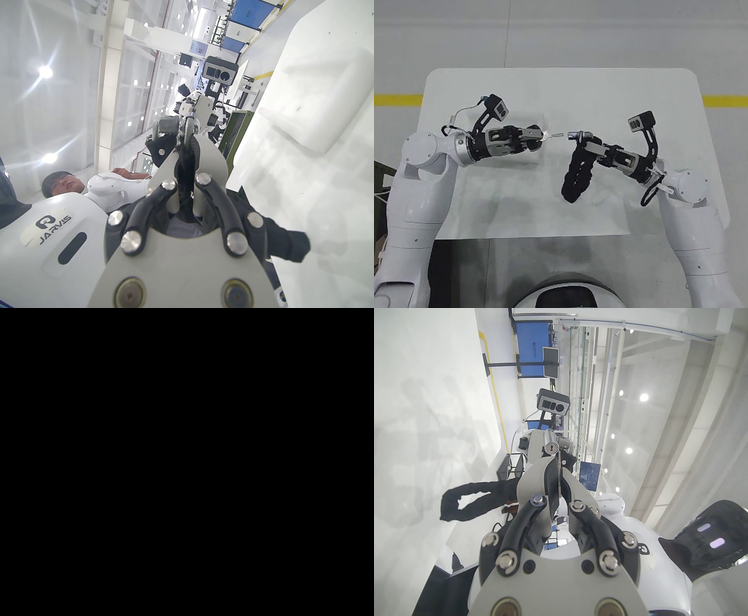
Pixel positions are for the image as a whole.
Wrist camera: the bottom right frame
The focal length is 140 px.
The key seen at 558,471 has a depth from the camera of 0.130 m.
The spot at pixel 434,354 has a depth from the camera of 0.267 m.
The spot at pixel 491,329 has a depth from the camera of 2.343 m.
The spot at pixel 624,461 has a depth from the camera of 4.517 m.
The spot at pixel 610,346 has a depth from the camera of 3.856 m.
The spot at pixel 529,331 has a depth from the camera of 3.384 m.
